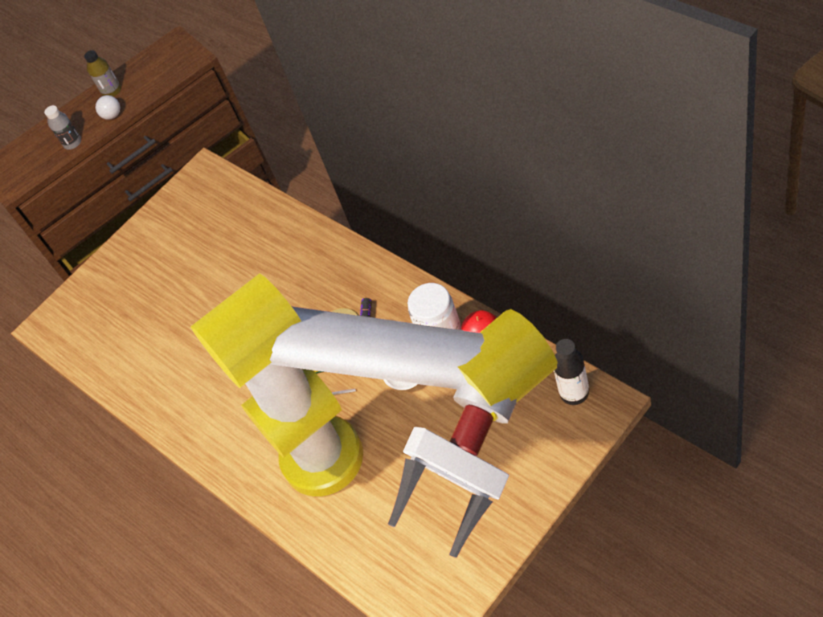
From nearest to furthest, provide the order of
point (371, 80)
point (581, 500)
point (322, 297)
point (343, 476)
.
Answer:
1. point (343, 476)
2. point (322, 297)
3. point (371, 80)
4. point (581, 500)

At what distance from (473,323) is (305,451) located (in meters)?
0.365

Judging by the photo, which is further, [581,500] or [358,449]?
[581,500]

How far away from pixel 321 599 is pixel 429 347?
3.931ft

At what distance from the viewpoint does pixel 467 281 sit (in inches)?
107.82

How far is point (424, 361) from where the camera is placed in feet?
5.070

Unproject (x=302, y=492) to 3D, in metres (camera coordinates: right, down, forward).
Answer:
(-0.181, 0.307, 1.904)

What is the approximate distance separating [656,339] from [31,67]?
2509 mm

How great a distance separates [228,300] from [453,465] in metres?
0.375

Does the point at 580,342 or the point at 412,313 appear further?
the point at 580,342

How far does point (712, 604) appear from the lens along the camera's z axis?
2366 millimetres

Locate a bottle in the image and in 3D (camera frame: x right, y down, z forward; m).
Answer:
(571,373), at (0.253, 0.104, 1.814)

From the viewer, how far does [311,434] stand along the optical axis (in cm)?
178.2

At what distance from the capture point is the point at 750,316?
2.725 meters

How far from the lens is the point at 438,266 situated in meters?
2.788

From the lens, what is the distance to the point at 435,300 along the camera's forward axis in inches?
75.84

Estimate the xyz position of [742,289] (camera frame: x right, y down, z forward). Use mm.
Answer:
(567, -32, 1961)

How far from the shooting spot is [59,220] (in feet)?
9.204
